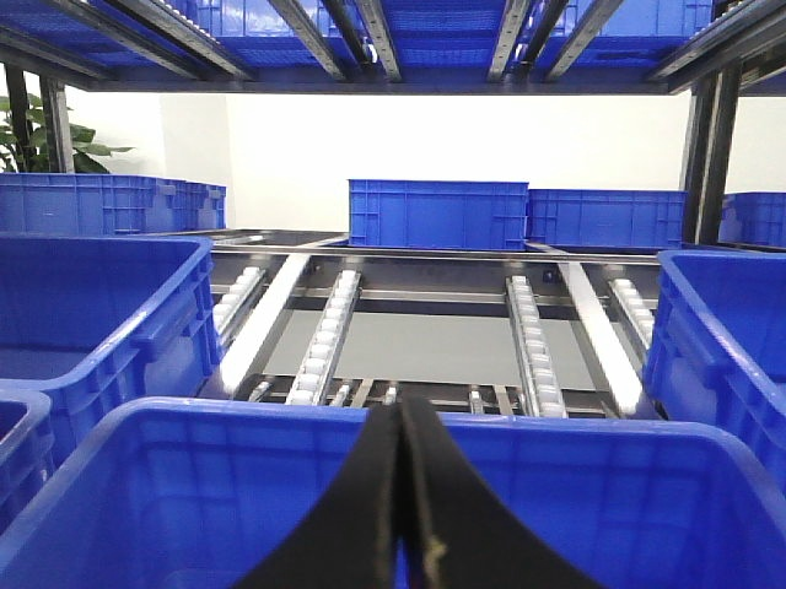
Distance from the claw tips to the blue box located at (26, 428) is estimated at 395 millimeters.
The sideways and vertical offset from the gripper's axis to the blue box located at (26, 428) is 251 millimeters to the left and 169 millimeters down.
